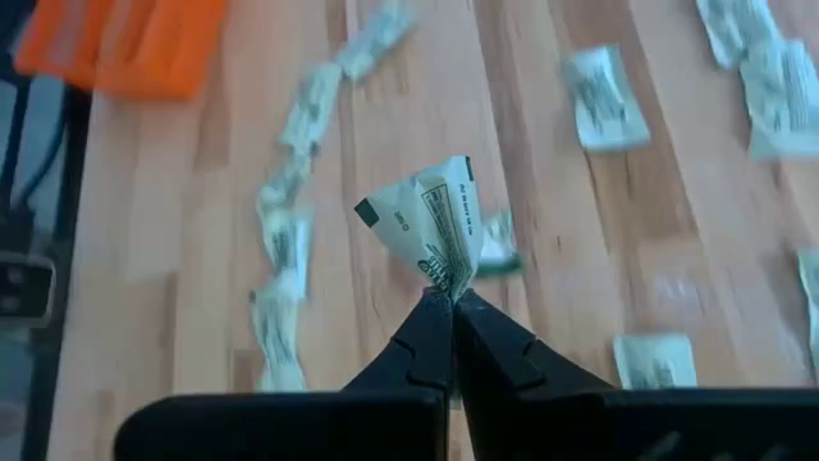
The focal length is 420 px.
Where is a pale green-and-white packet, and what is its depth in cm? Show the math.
Pixel: (612, 128)
Edge pixels: (575, 106), (632, 92)
Apparent size = √((632 − 575)² + (106 − 92)²) = 59 px
True size ≈ 3.1 cm
Distance = focal length × true size / apparent size = 420 × 3.1 / 59 = 22.1 cm
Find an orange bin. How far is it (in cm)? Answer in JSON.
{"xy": [123, 46], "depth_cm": 33.3}
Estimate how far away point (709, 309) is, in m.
0.193
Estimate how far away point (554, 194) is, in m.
0.225
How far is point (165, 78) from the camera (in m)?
0.276
